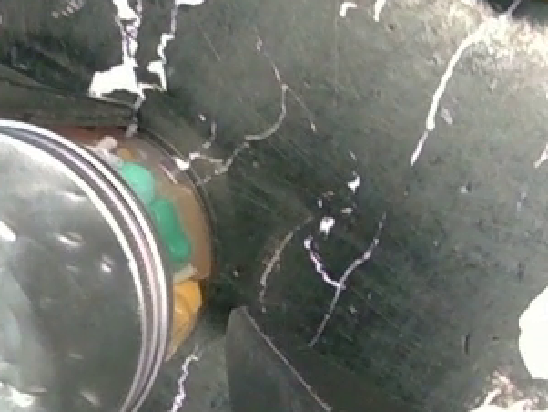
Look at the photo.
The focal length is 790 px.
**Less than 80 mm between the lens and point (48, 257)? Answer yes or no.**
No.

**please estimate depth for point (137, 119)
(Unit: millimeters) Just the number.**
228

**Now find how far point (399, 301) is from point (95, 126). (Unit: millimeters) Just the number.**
95

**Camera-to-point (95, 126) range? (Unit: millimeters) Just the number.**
199

